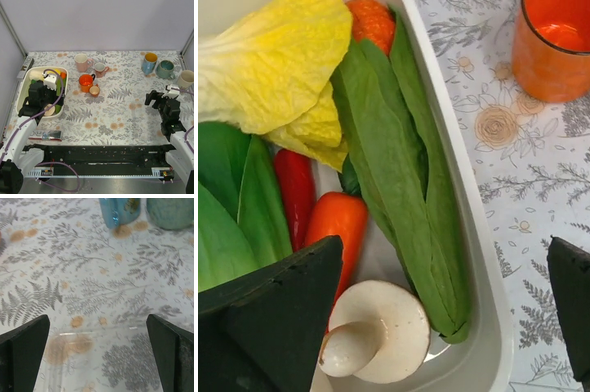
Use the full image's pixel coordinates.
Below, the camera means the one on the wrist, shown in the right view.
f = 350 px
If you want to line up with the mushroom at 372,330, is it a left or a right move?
left
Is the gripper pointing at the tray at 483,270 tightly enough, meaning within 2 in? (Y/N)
N
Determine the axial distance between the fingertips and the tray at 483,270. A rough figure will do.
approx. 1 in
